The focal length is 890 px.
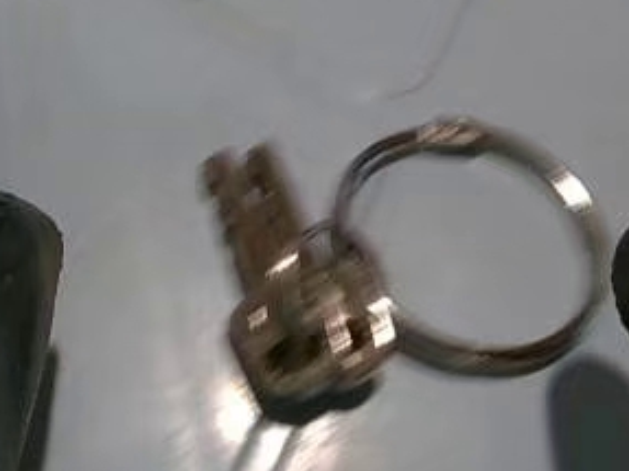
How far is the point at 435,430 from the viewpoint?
0.379ft

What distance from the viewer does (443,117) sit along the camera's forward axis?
0.141 meters

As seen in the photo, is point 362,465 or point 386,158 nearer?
point 362,465

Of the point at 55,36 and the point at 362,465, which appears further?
the point at 55,36

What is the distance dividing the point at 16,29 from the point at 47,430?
6.6 centimetres

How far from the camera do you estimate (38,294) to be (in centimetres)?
9.5

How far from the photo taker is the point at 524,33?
15.3 cm

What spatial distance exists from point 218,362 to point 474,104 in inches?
2.35

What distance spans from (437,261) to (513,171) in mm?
21

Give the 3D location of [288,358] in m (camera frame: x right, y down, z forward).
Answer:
(-0.004, 0.016, 0.116)

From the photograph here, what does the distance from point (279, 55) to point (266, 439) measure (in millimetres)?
63

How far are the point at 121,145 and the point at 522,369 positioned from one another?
0.065m

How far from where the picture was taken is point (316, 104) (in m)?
0.139

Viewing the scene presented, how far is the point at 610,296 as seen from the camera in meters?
0.129

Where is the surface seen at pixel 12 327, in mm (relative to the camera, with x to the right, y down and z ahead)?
(-30, 9, 86)

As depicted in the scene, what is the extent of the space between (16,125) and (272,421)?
2.29 inches

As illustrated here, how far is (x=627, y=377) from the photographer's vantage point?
0.403 ft

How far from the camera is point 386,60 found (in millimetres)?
146

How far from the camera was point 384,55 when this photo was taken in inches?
5.75

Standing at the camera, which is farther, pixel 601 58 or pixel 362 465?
pixel 601 58

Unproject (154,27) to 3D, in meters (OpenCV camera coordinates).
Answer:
(-0.026, -0.034, 0.143)
